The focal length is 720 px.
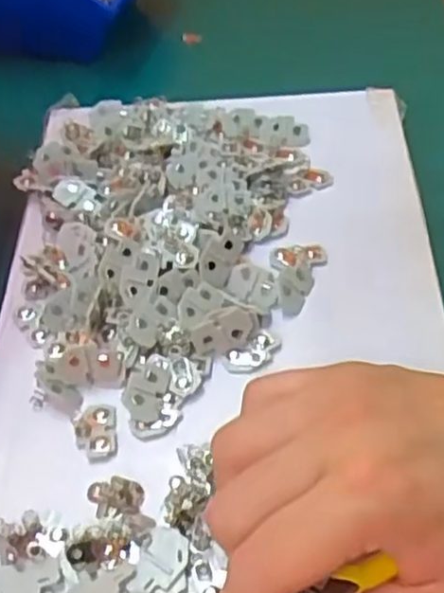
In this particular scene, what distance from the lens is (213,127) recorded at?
1.375ft

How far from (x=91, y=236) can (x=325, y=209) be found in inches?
4.64

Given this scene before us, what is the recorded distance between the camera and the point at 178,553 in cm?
24.9

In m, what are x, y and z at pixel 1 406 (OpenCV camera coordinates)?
(-0.095, 0.048, 0.310)

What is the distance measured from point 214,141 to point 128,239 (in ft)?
0.327

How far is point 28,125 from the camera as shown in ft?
1.924

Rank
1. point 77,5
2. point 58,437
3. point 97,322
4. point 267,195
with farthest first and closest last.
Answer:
point 77,5
point 267,195
point 97,322
point 58,437

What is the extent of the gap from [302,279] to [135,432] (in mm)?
106

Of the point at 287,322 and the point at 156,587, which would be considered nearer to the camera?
the point at 156,587

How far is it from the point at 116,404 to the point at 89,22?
0.296 m

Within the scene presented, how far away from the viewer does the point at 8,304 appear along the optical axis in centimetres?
34.8

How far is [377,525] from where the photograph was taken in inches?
7.40

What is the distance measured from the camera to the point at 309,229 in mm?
361

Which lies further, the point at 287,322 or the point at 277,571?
the point at 287,322

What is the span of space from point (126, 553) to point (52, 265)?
0.157 meters

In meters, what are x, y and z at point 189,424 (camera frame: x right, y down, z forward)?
(-0.013, 0.053, 0.292)

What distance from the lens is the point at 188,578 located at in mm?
246

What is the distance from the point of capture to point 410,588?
204 mm

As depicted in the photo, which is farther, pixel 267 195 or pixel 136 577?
pixel 267 195

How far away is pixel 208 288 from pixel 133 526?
11.5 centimetres

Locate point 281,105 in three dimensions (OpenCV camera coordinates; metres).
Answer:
(0.034, -0.106, 0.422)

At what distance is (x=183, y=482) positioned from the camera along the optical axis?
0.890 feet

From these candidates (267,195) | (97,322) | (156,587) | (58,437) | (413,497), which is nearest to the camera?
(413,497)
